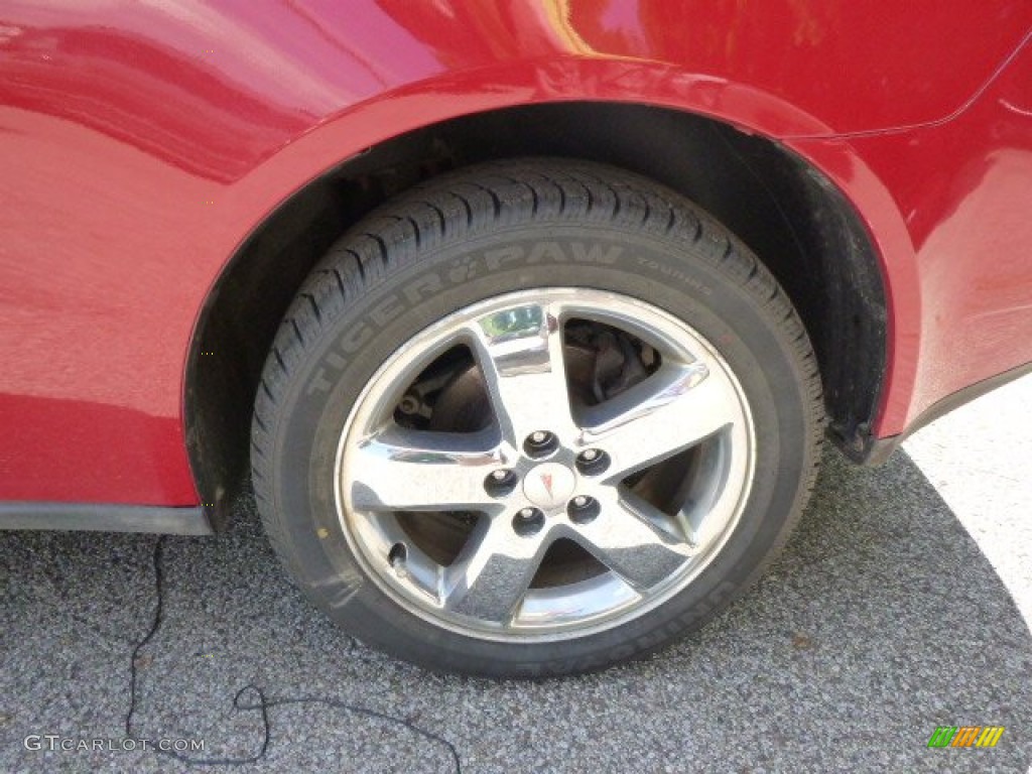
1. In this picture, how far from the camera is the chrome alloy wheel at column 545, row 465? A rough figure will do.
about 1.8 metres
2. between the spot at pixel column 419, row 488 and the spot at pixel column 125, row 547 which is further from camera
the spot at pixel column 125, row 547
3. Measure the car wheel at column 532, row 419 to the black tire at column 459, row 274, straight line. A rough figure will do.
about 0.2 metres
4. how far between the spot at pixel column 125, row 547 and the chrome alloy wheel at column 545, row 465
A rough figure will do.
about 0.7 metres
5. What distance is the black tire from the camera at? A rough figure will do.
about 1.6 metres
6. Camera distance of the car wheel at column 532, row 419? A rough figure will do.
about 1.7 metres
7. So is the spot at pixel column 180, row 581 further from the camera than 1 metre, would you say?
yes
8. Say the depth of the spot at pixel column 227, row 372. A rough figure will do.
about 1.8 metres
